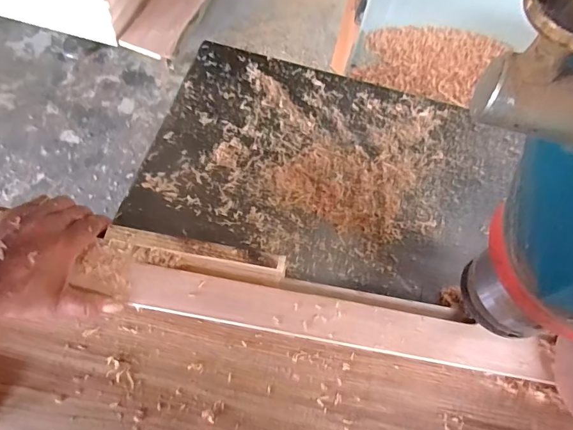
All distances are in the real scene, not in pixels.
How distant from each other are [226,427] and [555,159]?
1.054 feet

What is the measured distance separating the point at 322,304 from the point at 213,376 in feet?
0.416

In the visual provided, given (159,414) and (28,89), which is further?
(28,89)

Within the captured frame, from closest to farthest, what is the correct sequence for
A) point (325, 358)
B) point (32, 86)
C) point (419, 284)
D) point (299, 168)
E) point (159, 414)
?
point (159, 414) → point (325, 358) → point (419, 284) → point (299, 168) → point (32, 86)

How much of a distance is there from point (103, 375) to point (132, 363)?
29 mm

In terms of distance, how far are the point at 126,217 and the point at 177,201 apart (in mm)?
62

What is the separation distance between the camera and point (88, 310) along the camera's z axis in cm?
36.2

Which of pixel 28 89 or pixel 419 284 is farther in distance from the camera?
pixel 28 89

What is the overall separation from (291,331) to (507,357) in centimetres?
20.7

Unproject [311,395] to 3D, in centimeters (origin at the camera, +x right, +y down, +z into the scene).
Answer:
(2.3, 17.3, 37.3)

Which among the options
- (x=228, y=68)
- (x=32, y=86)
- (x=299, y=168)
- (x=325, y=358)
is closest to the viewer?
(x=325, y=358)

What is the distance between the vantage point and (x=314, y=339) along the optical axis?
1.247ft

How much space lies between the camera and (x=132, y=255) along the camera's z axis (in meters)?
0.398

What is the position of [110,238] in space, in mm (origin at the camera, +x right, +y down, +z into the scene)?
(-181, 26, 401)

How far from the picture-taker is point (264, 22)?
6.280 ft

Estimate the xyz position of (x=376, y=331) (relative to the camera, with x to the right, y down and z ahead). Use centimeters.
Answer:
(8.6, 11.4, 38.8)

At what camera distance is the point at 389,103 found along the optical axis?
0.574 m

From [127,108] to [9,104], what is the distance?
1.505 feet

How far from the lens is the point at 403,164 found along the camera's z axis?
20.88 inches

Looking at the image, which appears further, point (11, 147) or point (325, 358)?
point (11, 147)

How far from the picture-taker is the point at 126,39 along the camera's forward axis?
1.599 m

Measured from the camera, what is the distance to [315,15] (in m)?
1.969

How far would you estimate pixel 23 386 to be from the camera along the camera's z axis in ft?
1.142
